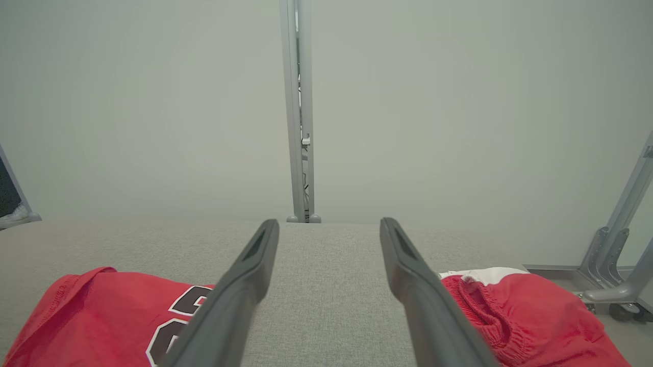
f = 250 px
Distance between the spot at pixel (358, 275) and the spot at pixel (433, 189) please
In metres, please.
0.533 m or so.
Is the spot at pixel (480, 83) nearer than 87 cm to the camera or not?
Yes.
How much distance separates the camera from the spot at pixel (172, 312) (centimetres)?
Roughly 24.4 cm from the viewpoint.
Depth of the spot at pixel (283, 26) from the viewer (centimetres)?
Estimated at 65.9 cm.
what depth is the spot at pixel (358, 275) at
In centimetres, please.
36.8 cm or so.
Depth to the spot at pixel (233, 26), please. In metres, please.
Depth: 0.662 m.
